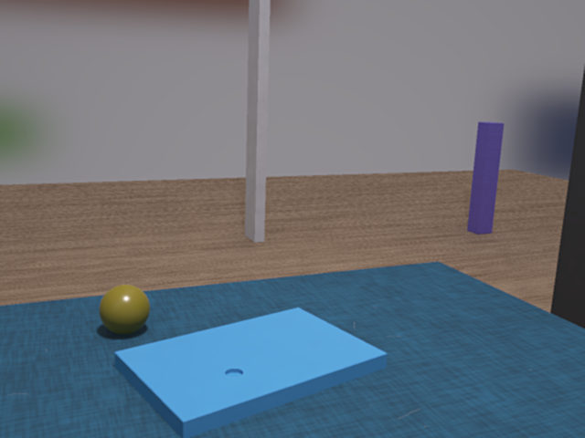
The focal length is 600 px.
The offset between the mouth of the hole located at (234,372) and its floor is 0.3 centimetres.
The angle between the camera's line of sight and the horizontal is 13°.
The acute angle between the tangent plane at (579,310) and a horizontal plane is 90°.
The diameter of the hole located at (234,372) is 1.2 centimetres.
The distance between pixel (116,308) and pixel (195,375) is 10.5 centimetres.
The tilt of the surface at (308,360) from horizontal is 0°.
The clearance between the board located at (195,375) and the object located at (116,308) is 3.5 centimetres.
